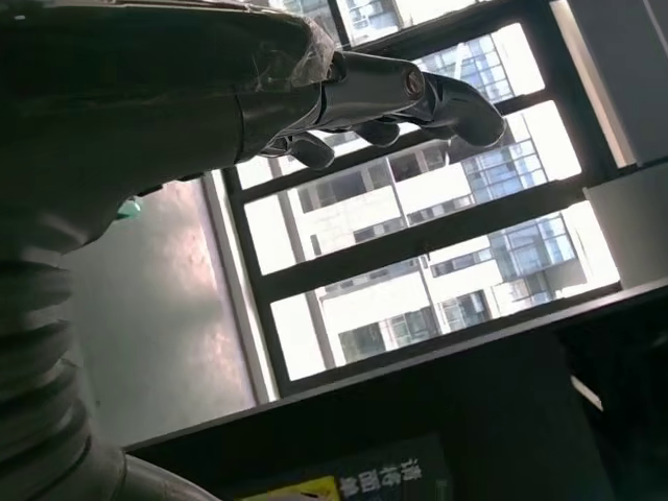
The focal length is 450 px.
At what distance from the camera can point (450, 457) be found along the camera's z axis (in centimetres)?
30.0

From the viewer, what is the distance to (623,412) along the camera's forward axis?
0.905ft

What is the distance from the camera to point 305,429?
1.072 feet

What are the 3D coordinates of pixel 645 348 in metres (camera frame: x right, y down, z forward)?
(0.205, 0.064, 0.277)

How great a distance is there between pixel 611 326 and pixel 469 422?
11.5cm

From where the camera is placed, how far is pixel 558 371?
28.8 cm

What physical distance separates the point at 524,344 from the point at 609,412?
6.8cm

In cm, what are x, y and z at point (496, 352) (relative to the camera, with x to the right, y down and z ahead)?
(11.2, 7.0, 30.0)

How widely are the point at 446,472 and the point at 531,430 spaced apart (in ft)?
0.212

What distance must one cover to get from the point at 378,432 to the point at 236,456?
10.7 centimetres

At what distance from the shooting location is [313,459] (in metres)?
0.322

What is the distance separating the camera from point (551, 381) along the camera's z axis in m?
0.289

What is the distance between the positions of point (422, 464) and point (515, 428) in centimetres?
6.8

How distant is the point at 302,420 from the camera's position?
32.8 cm

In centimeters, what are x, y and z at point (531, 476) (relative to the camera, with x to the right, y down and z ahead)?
(13.2, 15.1, 28.6)

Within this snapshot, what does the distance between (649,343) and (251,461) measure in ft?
0.945

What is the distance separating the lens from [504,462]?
0.291 metres

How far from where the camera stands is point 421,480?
0.994 ft
